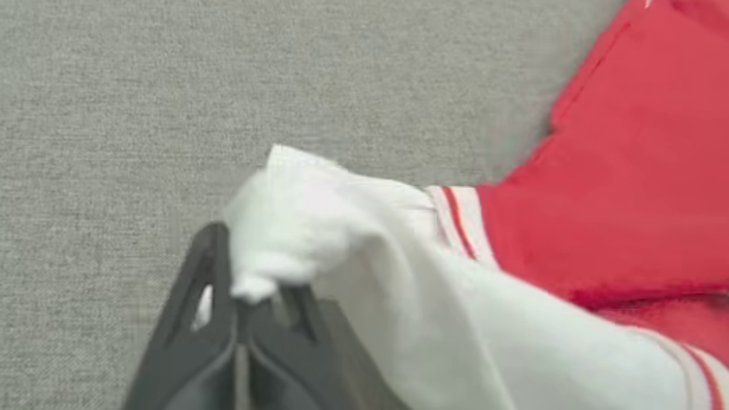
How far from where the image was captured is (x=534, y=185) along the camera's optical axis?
244 mm

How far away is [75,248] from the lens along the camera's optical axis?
0.185 meters

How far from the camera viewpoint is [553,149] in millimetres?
259

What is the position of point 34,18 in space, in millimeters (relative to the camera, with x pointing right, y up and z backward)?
(-135, 78, -258)

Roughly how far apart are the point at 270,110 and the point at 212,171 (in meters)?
0.041

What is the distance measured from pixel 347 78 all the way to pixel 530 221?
0.301ft

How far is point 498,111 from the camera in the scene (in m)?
0.281

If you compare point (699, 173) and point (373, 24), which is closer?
point (699, 173)

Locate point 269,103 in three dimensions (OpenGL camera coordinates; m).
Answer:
(-0.035, 0.039, -0.252)

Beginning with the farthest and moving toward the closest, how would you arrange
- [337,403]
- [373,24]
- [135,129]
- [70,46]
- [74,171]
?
[373,24] → [70,46] → [135,129] → [74,171] → [337,403]

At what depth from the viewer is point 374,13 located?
1.050 feet

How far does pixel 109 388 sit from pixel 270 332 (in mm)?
101

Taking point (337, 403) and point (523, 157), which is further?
point (523, 157)

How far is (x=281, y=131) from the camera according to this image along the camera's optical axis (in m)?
0.241

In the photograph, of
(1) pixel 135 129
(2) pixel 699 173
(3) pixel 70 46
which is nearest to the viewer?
(1) pixel 135 129

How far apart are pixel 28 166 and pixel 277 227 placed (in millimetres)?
147

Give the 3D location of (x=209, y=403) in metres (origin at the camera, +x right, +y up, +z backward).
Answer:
(-0.017, -0.022, -0.072)

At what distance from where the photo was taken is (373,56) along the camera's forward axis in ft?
0.954

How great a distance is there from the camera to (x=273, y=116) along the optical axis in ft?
0.807

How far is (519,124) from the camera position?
278 millimetres

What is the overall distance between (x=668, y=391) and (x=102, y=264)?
0.138 metres

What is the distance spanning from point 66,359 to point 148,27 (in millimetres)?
159
